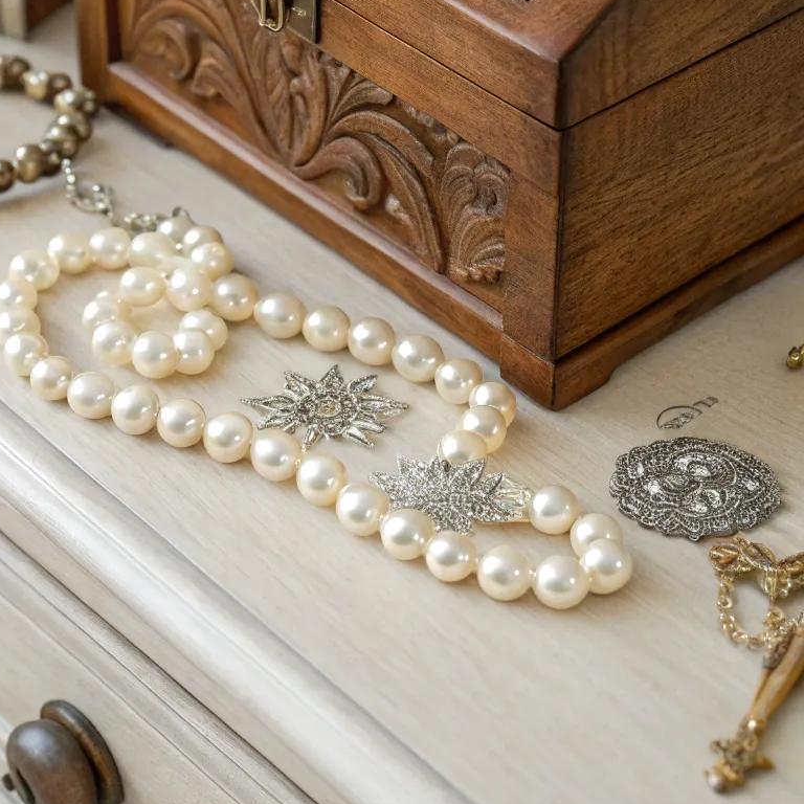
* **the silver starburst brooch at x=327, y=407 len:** 0.038 m
